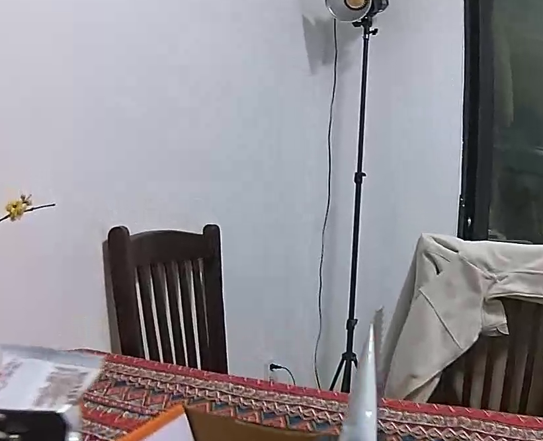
Input: Tell me the distance from the camera to the spot at (381, 109). [meters] Format: JSON
Output: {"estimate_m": 1.90}
Input: I need to know if the spot at (445, 96) is closer than 0.9 metres to the camera. Format: JSON
Output: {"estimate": false}
Input: Is the spot at (98, 109) nearer the camera than the spot at (260, 126), or is it the reverse? Format: JSON
Output: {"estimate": "spot at (98, 109)"}
Input: Depth estimate for the spot at (69, 179), please. [meters] Format: JSON
Output: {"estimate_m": 0.90}
